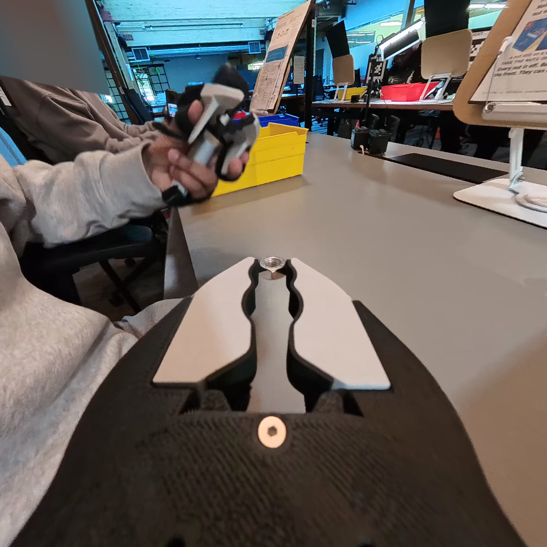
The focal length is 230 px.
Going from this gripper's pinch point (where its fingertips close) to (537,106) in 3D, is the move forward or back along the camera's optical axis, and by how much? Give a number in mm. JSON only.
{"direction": "forward", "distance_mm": 143}

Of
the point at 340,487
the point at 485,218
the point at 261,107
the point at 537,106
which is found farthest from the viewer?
the point at 261,107

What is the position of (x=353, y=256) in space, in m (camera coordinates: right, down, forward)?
(0.110, -0.024, 0.318)

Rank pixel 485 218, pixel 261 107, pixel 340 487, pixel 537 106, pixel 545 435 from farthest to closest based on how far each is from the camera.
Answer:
pixel 261 107 → pixel 485 218 → pixel 537 106 → pixel 545 435 → pixel 340 487

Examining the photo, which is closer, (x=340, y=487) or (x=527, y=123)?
(x=340, y=487)

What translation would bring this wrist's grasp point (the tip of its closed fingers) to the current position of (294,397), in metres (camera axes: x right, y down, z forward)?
(0.017, 0.105, 0.035)

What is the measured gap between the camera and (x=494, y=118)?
335 millimetres

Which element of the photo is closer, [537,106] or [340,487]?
[340,487]

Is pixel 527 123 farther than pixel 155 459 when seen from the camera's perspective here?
Yes

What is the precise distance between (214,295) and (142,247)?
333 mm

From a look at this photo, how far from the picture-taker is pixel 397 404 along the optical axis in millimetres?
60

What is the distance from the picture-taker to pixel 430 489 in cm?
4.3

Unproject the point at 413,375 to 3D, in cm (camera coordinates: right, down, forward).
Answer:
(4.1, 3.0, 6.7)

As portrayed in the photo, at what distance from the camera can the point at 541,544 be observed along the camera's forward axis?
0.116 m

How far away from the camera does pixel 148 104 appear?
14.937 feet

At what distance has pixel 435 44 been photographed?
153.0 cm

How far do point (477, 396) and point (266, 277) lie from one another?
0.182 meters

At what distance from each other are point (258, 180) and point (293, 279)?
1.673ft

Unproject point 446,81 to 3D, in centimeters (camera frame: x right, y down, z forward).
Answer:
(121.6, -135.2, 161.7)

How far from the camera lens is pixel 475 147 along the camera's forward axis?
5.368 ft

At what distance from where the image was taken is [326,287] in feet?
0.340

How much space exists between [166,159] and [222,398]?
0.303 metres

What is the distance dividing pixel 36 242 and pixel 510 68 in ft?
2.398

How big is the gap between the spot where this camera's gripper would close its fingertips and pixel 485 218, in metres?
0.411

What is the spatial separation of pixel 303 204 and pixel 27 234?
44.6 centimetres

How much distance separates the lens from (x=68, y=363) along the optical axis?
203 millimetres

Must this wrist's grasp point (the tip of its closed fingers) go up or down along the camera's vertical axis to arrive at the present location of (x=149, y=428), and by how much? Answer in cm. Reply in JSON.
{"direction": "down", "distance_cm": 4.3}
